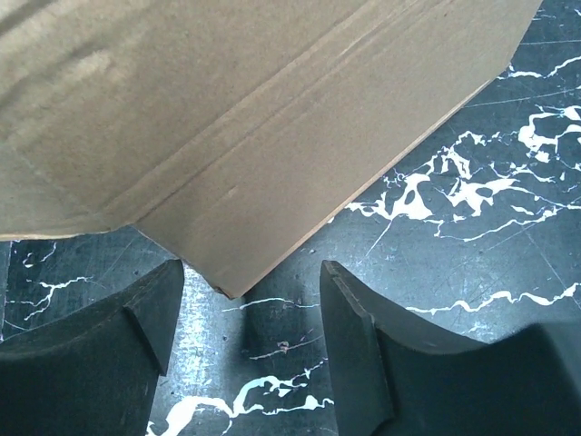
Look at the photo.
Input: distance the box near 247,118 and the surface at 132,33
(in millimeters) Number only.
Output: 40
Input: distance camera the surface at 62,178
(in millimeters) Number only.
Output: 87
Input: the surface at 307,281 or the box near 247,118 nearer to camera
Output: box near 247,118
Input: Is the surface at 370,233 in front of the surface at 98,68, as seen from the camera?
Output: No
Input: What's the camera depth reading for the surface at 132,33? (in millimeters) Number only.
Output: 76
Input: Quick one: the surface at 484,121 or the surface at 115,209, which is farther out from the camera?
Output: surface at 484,121
